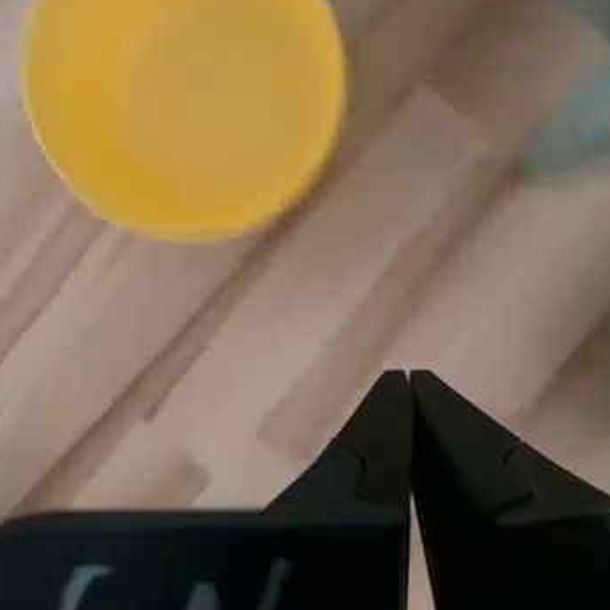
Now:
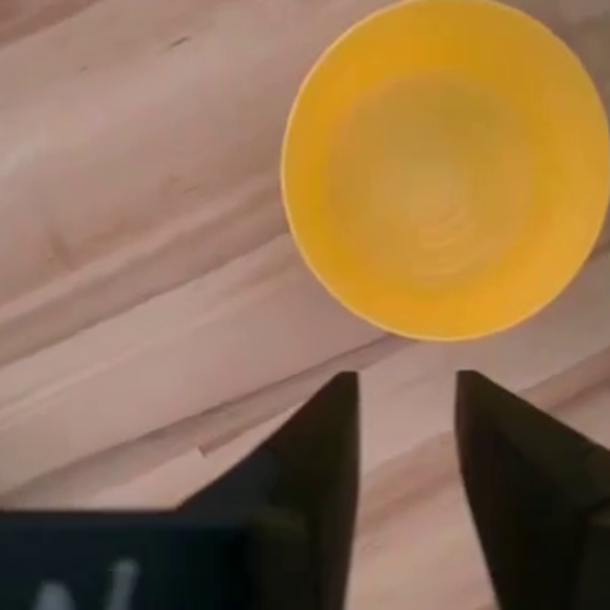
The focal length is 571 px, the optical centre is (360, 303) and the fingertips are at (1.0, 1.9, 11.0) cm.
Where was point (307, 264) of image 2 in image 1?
[143, 234]
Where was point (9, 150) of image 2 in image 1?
out of view
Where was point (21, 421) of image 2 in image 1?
out of view
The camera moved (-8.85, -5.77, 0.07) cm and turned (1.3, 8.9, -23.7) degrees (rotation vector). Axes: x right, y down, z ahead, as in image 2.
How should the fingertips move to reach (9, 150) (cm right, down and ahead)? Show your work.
Match in image 1: out of view, so can't triangulate
Depth by eye ≈ 22.4 cm
Right of the camera ≈ -13.9 cm
Down from the camera ≈ -6.1 cm
Offset = (right, down, depth) - fingertips = (-13.9, -6.1, 22.4) - (1.0, 1.9, 11.0) = (-14.9, -8.0, 11.4) cm
Is that point where the fingertips would close? no
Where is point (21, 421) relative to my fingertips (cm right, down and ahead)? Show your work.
Match in image 1: out of view, so can't triangulate
Depth by eye ≈ 24.0 cm
Right of the camera ≈ -14.4 cm
Down from the camera ≈ 5.0 cm
Offset = (right, down, depth) - fingertips = (-14.4, 5.0, 24.0) - (1.0, 1.9, 11.0) = (-15.4, 3.1, 13.0) cm
Is that point where the fingertips would close? no
